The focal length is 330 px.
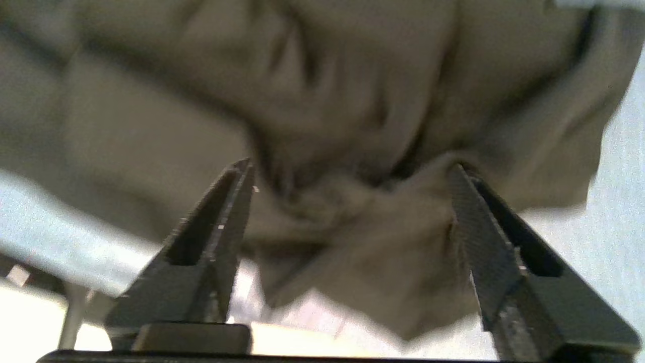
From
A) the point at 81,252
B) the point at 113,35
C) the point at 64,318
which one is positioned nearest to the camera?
the point at 113,35

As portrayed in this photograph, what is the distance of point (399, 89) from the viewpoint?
0.147 m

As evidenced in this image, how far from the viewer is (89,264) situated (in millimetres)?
261

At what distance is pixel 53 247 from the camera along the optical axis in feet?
0.824

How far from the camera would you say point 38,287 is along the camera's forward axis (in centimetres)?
34.4

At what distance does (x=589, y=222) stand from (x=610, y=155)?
3.9 cm

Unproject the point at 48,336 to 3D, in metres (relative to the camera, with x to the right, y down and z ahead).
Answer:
(-0.289, 0.163, 0.336)

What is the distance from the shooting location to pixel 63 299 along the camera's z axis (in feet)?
1.150

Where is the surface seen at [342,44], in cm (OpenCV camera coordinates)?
(0.8, -6.1, 14.5)

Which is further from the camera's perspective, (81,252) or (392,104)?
(81,252)

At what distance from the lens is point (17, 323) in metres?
0.321

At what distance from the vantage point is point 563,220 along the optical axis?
0.180 meters

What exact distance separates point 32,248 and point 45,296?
13.1cm

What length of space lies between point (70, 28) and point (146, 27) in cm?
3.6

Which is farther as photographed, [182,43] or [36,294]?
[36,294]

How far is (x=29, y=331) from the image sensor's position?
12.84 inches

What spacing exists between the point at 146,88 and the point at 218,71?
0.036 m

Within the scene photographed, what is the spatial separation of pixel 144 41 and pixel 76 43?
3.4cm

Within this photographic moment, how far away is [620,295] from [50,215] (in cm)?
38.9

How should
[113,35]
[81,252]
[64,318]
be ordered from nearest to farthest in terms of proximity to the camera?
[113,35] < [81,252] < [64,318]

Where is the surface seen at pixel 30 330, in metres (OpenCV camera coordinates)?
(-0.298, 0.153, 0.327)

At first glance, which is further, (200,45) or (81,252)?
(81,252)

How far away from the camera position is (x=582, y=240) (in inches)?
7.27
